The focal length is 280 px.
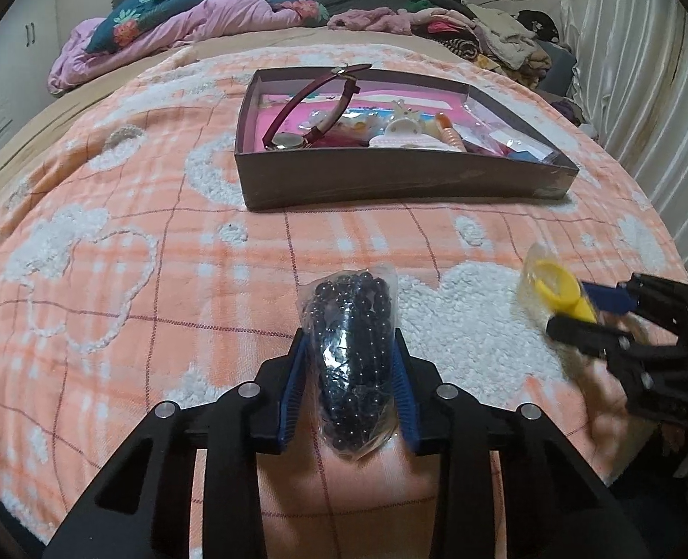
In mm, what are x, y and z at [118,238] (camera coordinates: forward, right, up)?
(140, -146, 25)

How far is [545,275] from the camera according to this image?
126 mm

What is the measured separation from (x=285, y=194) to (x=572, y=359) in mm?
207

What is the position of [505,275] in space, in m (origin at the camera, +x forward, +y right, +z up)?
(0.160, 0.102, 0.002)

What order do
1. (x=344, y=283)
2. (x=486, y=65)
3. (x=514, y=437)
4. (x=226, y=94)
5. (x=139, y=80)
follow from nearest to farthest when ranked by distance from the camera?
1. (x=514, y=437)
2. (x=344, y=283)
3. (x=226, y=94)
4. (x=139, y=80)
5. (x=486, y=65)

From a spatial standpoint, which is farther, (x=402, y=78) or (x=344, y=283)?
(x=402, y=78)

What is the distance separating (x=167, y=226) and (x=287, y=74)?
0.827 ft

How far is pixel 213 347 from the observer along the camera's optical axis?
11.6 centimetres

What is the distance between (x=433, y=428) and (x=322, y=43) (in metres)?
0.930

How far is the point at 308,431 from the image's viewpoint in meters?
0.104

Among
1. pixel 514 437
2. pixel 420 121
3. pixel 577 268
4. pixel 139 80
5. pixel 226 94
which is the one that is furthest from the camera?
pixel 139 80

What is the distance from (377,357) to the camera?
9.7 cm

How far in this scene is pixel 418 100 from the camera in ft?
1.026

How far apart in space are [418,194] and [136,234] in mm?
190

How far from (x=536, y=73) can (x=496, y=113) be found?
164.9cm

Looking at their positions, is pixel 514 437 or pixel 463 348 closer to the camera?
pixel 514 437

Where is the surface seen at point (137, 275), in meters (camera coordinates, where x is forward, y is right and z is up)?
(0.128, -0.115, 0.001)

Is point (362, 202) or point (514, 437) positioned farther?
point (362, 202)

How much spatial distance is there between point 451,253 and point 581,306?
87 millimetres

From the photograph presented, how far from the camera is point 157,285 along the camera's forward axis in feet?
0.416

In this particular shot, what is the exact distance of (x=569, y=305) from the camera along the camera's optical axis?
0.395 ft

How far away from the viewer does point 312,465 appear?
0.317ft

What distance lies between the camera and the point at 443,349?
0.427 feet
